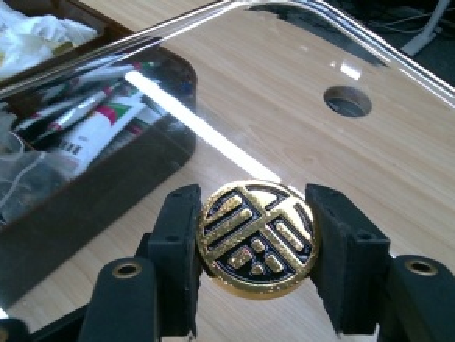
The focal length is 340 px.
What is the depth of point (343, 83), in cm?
36.4
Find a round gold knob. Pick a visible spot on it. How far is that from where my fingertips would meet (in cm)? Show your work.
Where the fingertips would meet: at (250, 207), depth ≈ 11.2 cm
Round gold knob: at (257, 238), depth ≈ 8.9 cm
Forward = object depth - fingertip depth = 8.9 - 11.2 = -2.3 cm
Right of the fingertips ≈ 0.0 cm
Down from the fingertips ≈ 0.7 cm
Straight-line distance = √(forward² + right² + down²) = √((-2.3)² + 0.0² + 0.7²) = 2.4 cm
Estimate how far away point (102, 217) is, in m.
0.23
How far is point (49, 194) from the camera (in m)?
0.18
